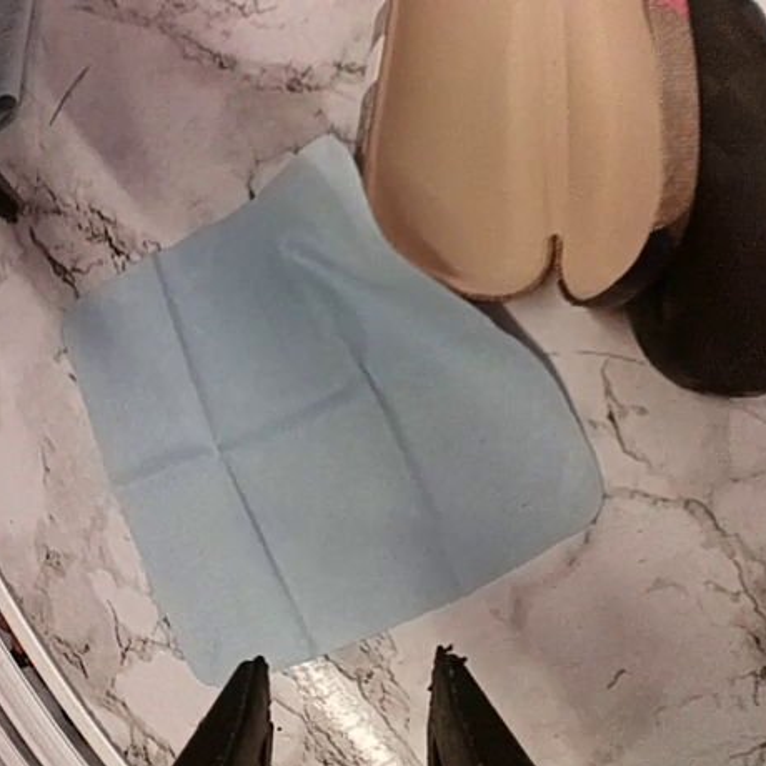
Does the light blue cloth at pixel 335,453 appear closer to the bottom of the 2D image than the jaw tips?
No
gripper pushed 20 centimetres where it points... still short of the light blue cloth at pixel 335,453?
No
